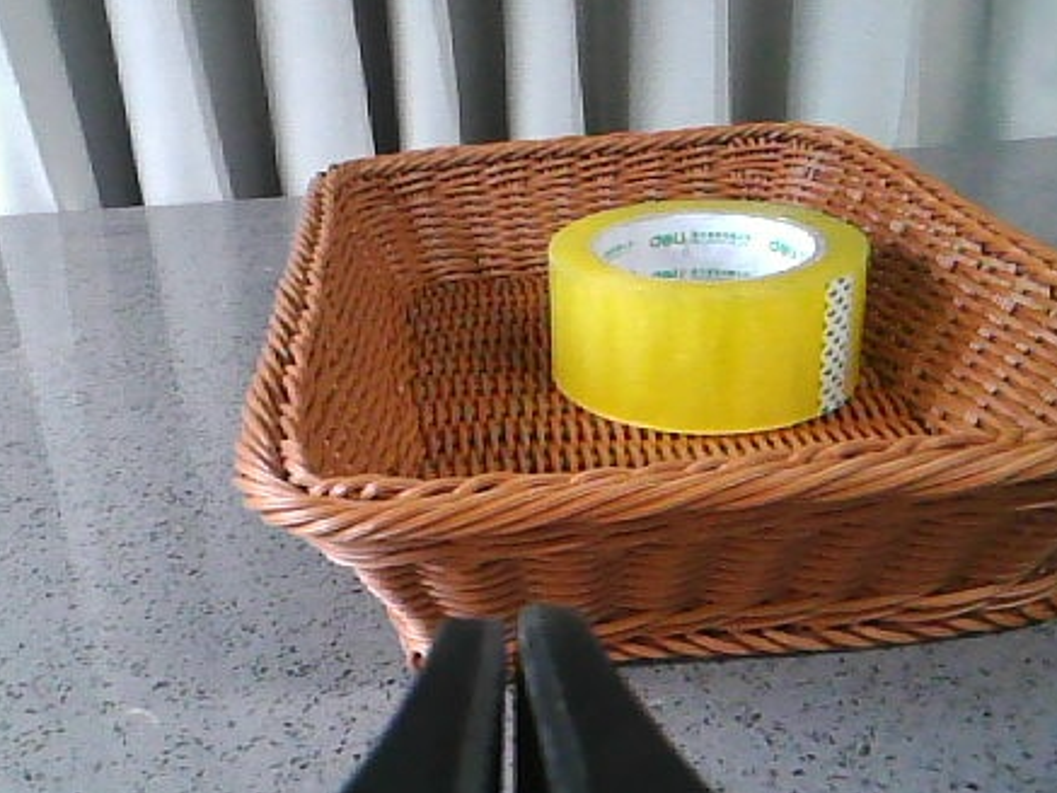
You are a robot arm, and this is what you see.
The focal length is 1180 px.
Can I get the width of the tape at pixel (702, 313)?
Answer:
~0.107 m.
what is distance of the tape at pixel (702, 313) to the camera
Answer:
~0.378 m.
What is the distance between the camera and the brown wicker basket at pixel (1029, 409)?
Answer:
~0.352 m.
